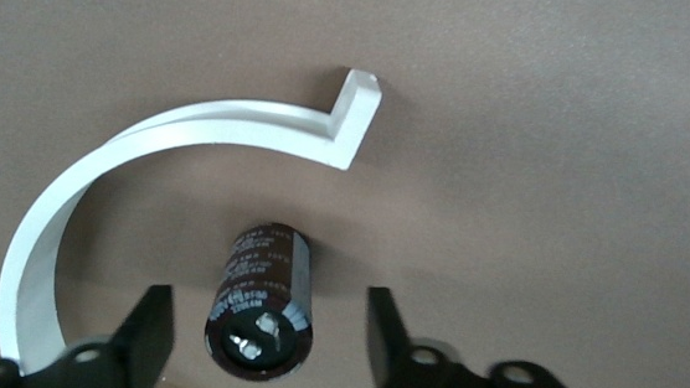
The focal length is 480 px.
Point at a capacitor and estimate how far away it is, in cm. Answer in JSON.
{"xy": [258, 330], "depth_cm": 12.9}
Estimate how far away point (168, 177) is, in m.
0.164
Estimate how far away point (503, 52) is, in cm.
15.0
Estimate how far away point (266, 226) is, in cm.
16.6
